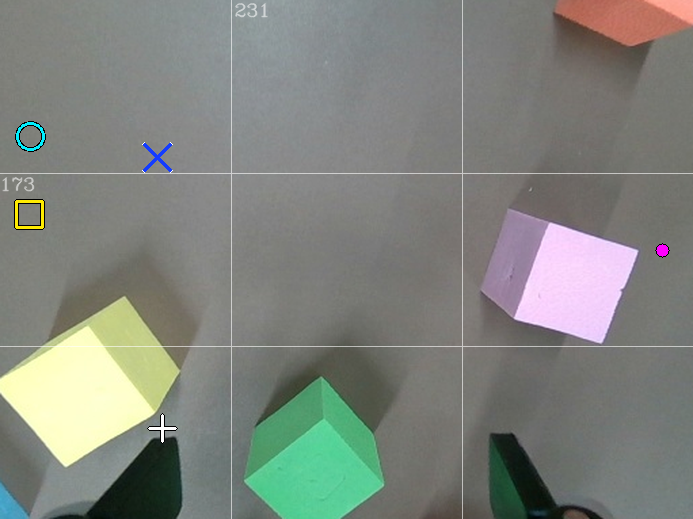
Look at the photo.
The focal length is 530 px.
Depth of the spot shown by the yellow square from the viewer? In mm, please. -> 330 mm.
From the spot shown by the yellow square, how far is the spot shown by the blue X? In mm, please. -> 87 mm.
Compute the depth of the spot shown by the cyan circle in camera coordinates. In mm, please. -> 320 mm.
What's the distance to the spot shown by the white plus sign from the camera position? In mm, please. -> 365 mm.
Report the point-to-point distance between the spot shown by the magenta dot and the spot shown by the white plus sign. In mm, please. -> 375 mm.
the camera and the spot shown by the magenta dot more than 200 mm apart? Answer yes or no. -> Yes.
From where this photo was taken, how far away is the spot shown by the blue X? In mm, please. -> 328 mm.
